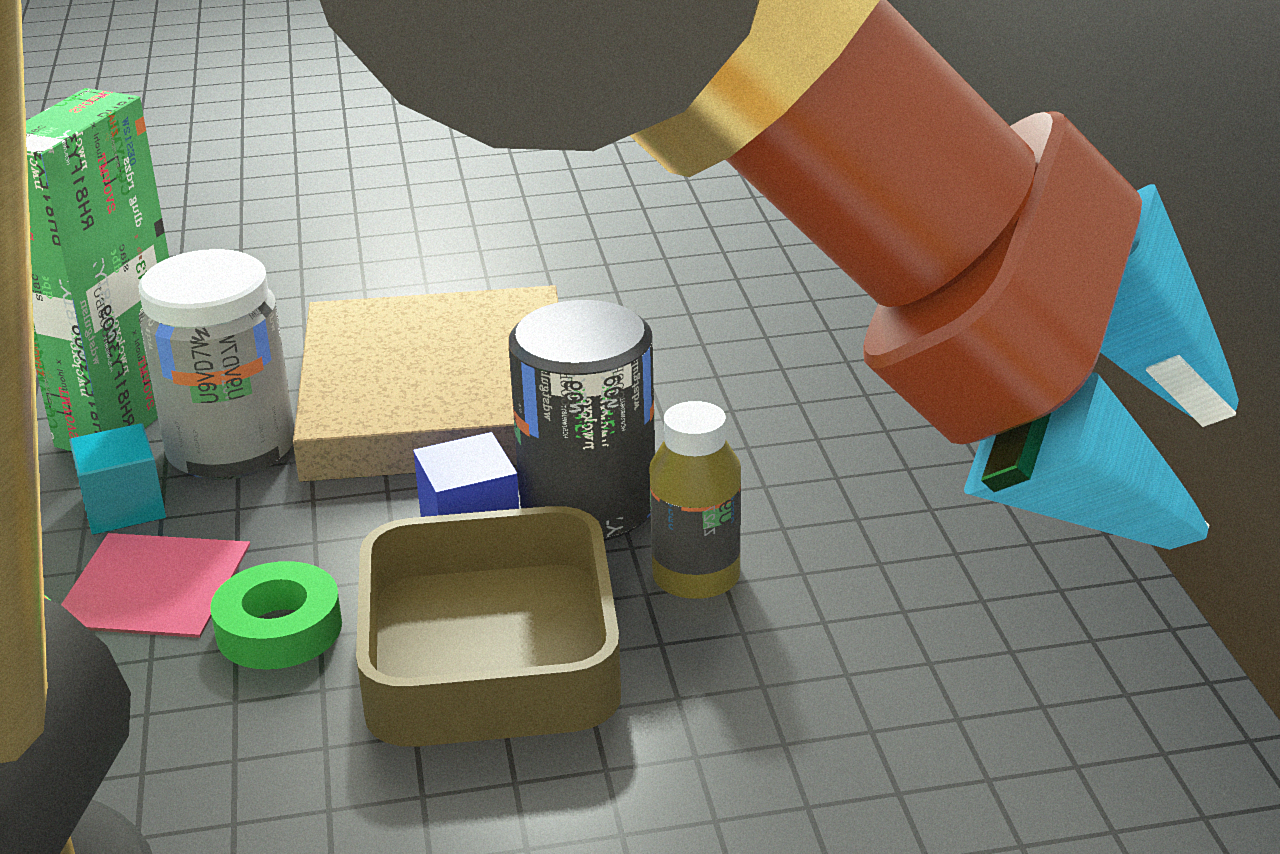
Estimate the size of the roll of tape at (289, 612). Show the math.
Physical size: about 6.1 cm
Opposite edges: (213, 625), (339, 604)
Size in pixels = sqrt((339 - 213)^2 + (625 - 604)^2) = 128 px
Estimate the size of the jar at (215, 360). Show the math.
Physical size: about 12.7 cm
Opposite edges: (197, 251), (235, 478)
Size in pixels = sqrt((235 - 197)^2 + (478 - 251)^2) = 230 px
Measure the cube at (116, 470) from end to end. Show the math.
Physical size: about 5.3 cm
Opposite edges: (107, 431), (129, 525)
Size in pixels = sqrt((129 - 107)^2 + (525 - 431)^2) = 97 px
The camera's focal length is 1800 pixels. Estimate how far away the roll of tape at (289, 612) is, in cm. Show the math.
Distance from the camera = focal length * physical size / size in pixels = 1800 * 6.1 / 128 = 85.8 cm
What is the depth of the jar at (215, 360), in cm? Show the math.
Distance from the camera = focal length * physical size / size in pixels = 1800 * 12.7 / 230 = 99.4 cm
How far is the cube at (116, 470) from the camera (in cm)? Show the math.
Distance from the camera = focal length * physical size / size in pixels = 1800 * 5.3 / 97 = 98.4 cm
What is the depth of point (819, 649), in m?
0.872
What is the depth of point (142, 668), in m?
0.872
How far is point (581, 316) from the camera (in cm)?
93.4
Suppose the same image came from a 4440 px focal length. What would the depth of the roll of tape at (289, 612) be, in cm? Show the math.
Distance from the camera = focal length * physical size / size in pixels = 4440 * 6.1 / 128 = 211.6 cm
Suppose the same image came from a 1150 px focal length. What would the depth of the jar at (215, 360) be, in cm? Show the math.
Distance from the camera = focal length * physical size / size in pixels = 1150 * 12.7 / 230 = 63.5 cm
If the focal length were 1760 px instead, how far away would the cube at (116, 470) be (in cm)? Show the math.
Distance from the camera = focal length * physical size / size in pixels = 1760 * 5.3 / 97 = 96.2 cm
